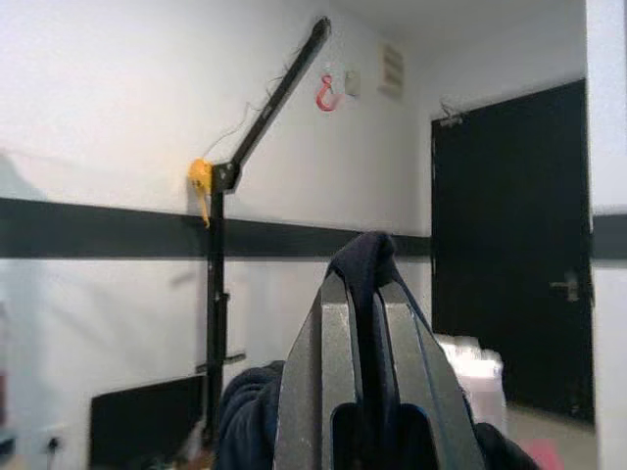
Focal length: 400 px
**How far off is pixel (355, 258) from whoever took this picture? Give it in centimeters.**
About 9.2 cm.

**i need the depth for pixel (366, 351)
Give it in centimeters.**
About 8.0 cm.

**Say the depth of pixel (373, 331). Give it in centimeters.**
About 8.1 cm.

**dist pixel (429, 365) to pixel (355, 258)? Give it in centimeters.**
About 2.9 cm.

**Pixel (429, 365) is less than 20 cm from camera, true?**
Yes.

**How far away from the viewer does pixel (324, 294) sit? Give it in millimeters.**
About 86 mm.

